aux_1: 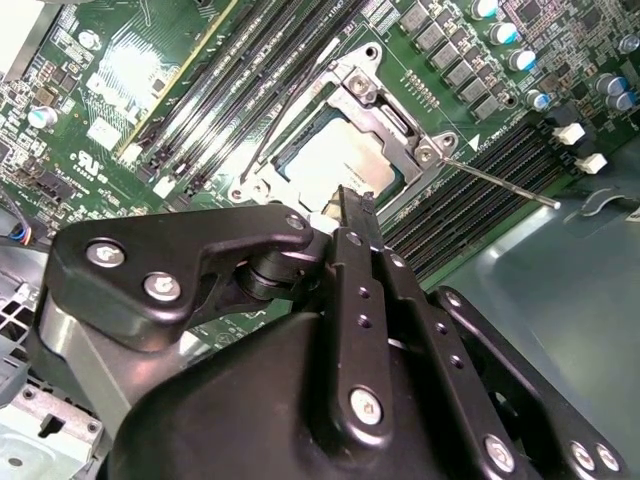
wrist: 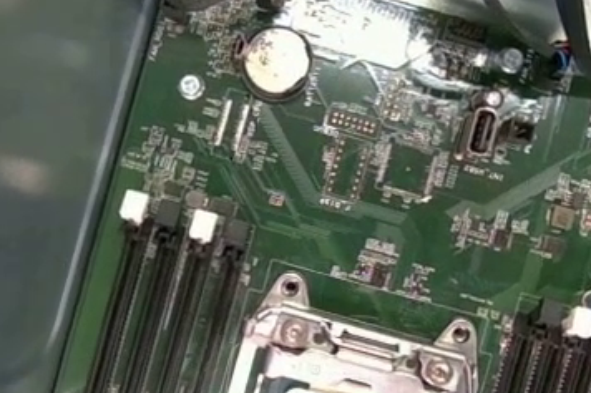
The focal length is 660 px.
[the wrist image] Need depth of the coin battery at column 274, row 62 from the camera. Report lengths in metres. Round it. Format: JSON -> {"result_m": 0.20}
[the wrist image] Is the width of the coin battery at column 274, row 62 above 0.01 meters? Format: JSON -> {"result": true}
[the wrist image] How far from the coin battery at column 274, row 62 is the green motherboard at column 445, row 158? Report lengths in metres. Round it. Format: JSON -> {"result_m": 0.06}
